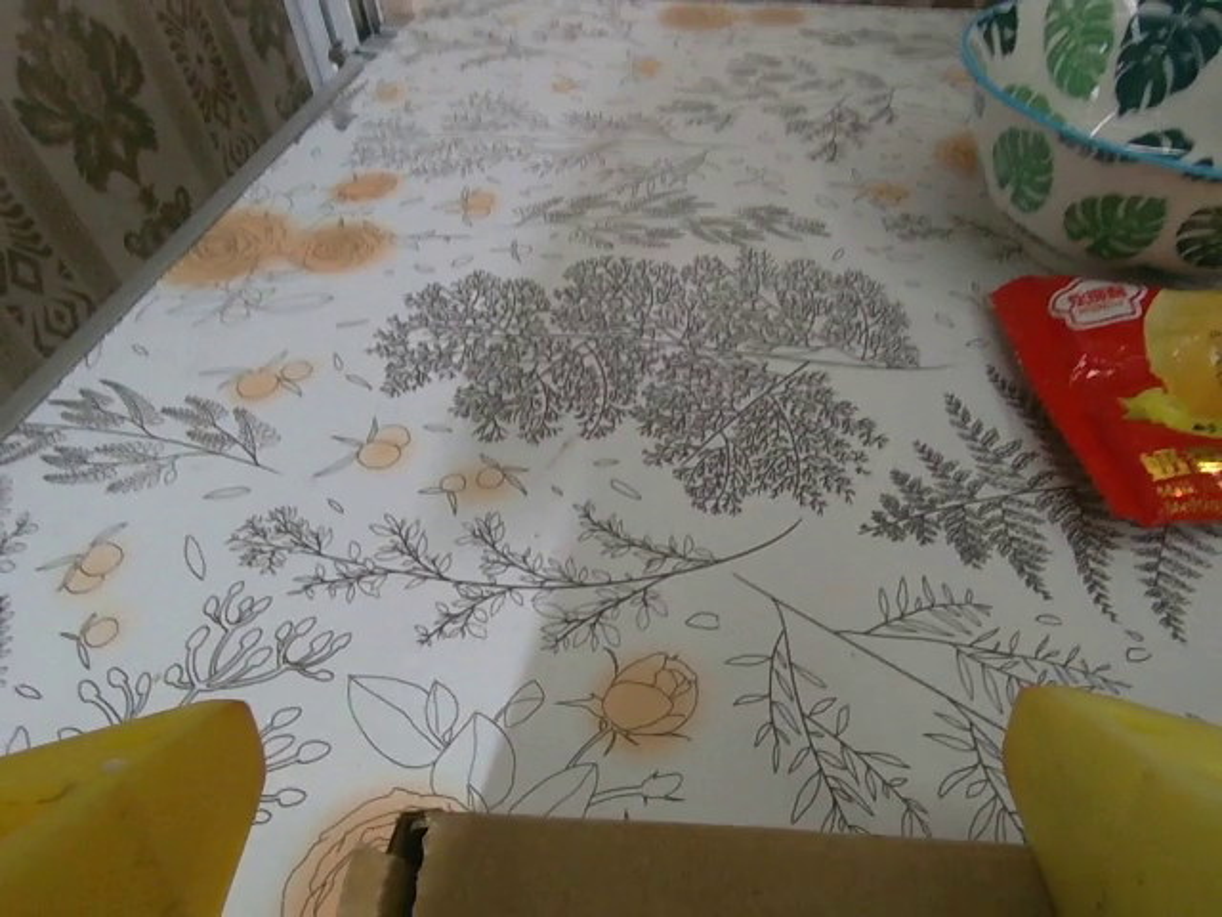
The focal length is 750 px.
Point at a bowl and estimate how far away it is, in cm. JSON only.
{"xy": [1135, 205], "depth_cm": 18.1}
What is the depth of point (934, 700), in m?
0.144
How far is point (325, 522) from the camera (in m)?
0.176
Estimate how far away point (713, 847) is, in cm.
9.0
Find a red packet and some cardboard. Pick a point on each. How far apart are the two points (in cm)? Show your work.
Red packet: pixel (1121, 358), depth ≈ 18.3 cm
Cardboard: pixel (478, 864), depth ≈ 9.0 cm
Difference across the image ≈ 16.1 cm
Depth difference = 18.3 - 9.0 = 9.3 cm
Total distance = sqrt(difference across the image^2 + depth difference^2) = sqrt(16.1^2 + 9.3^2) = 18.6 cm
